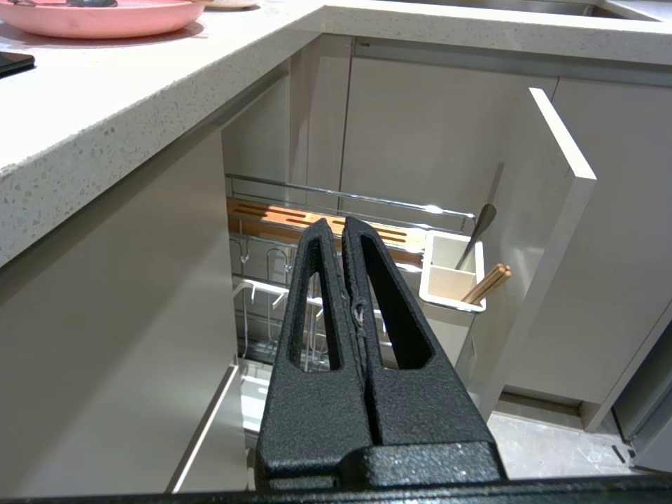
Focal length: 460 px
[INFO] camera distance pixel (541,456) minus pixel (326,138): 17.1 cm.
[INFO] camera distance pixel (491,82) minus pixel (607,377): -27.5 cm.
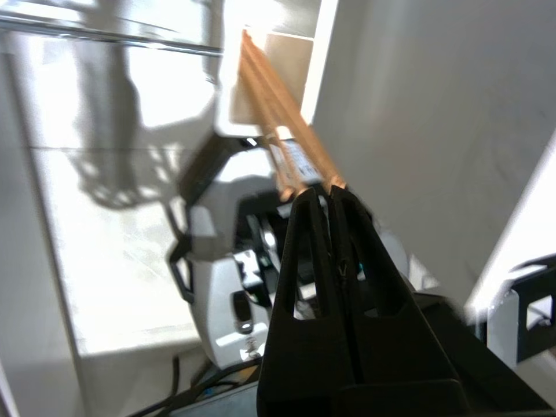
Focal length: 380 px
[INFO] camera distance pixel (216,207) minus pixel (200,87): -12.5 cm.
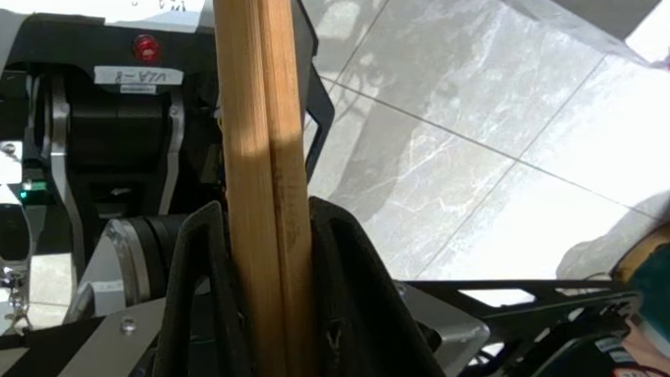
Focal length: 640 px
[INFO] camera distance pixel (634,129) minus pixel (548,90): 21.7 cm.
